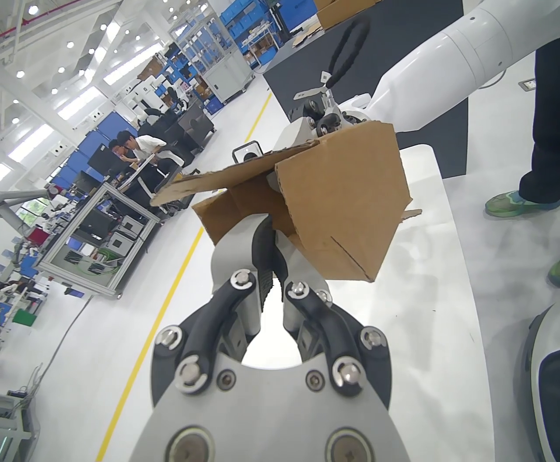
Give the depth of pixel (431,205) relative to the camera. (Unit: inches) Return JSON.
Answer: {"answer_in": 15.7}
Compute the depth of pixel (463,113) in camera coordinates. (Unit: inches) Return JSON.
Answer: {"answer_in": 31.4}
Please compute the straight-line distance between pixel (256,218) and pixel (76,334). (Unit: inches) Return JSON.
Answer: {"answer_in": 149.6}
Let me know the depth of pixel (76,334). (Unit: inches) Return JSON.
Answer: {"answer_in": 101.3}
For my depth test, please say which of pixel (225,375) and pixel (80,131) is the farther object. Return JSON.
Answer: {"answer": "pixel (80,131)"}
